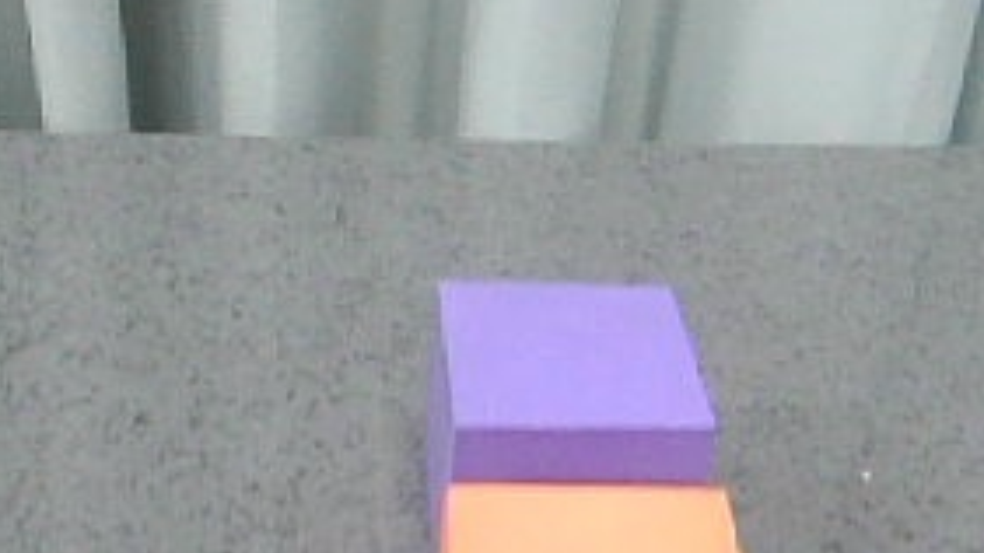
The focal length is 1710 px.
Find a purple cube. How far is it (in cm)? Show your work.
Location: (562, 379)
Edges: (435, 397), (705, 397)
Apparent size = 705 − 435 = 270 px
Real size ≈ 6.3 cm
Distance from the camera = focal length × real size / apparent size = 1710 × 6.3 / 270 = 39.9 cm
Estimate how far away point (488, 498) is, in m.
0.363
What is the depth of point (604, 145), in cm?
62.8
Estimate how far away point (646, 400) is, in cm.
40.0
